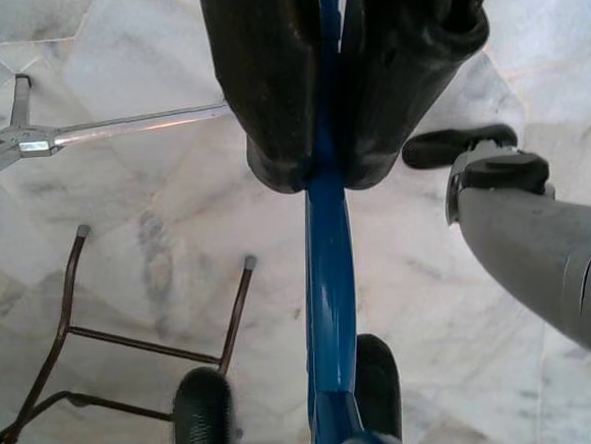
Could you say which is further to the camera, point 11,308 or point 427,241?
point 11,308

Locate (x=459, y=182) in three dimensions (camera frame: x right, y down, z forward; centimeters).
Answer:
(16.6, -4.0, 41.4)

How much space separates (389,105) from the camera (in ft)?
0.217

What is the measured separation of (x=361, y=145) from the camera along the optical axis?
8.1 centimetres

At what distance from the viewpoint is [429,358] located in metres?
0.926

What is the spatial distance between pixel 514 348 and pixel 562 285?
0.801 metres

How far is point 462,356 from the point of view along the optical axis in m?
0.925

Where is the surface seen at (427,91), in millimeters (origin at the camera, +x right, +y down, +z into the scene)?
(21, -21, 65)

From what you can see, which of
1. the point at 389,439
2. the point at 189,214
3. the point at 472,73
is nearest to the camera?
the point at 389,439

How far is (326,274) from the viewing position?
0.266 feet

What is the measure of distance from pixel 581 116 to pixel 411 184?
1.006 feet

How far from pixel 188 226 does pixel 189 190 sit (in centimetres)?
8.1

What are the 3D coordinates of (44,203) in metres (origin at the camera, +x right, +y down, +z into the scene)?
(-0.559, -0.042, 0.892)

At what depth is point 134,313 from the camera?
0.981m

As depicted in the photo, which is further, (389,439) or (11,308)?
(11,308)

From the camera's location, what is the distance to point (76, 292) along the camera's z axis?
0.978 m

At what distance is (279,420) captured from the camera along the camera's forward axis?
1063mm

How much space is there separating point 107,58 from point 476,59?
0.652m

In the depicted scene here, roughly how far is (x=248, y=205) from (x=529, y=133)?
53.5 centimetres

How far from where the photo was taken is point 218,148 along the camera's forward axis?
2.574ft

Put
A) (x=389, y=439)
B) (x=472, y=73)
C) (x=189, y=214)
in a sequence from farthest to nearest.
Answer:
1. (x=189, y=214)
2. (x=472, y=73)
3. (x=389, y=439)

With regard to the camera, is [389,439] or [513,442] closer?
[389,439]

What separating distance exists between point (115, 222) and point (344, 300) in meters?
0.900
